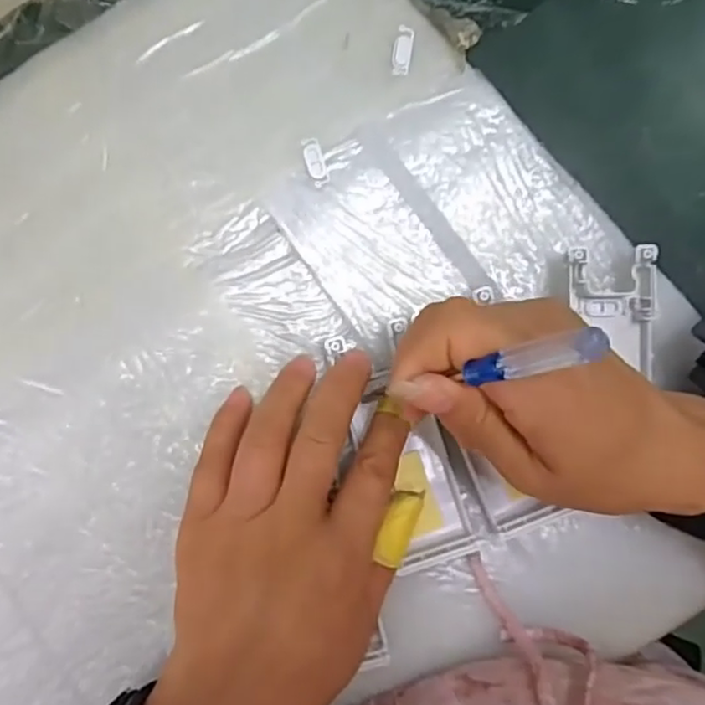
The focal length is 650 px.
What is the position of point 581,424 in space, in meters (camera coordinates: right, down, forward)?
(0.079, 0.024, 0.233)

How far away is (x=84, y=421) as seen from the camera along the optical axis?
0.30m

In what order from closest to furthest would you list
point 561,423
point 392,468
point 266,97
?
point 561,423
point 392,468
point 266,97

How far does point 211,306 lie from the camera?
29.5 cm

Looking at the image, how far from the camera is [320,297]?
300 millimetres

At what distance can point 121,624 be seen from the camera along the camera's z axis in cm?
29.3

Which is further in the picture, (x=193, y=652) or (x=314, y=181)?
(x=314, y=181)

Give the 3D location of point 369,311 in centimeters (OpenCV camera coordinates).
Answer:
(0.7, -1.9, 30.0)

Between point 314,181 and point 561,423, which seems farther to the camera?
point 314,181

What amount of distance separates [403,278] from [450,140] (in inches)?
2.69

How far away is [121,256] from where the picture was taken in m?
0.29

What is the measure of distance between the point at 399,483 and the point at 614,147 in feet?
0.63

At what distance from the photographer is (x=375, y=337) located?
0.982 ft

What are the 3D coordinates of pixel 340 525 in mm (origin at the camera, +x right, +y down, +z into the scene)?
(-5, 66, 254)

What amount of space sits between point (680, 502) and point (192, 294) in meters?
0.22

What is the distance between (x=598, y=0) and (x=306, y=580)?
30.4 centimetres

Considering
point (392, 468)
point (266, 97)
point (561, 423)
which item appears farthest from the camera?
point (266, 97)

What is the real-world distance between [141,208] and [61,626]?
19.4 cm

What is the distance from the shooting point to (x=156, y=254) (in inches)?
11.61

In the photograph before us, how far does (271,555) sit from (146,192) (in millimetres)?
170

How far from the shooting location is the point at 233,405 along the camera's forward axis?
0.29 m

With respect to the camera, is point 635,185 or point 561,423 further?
point 635,185

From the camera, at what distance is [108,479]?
0.30 meters
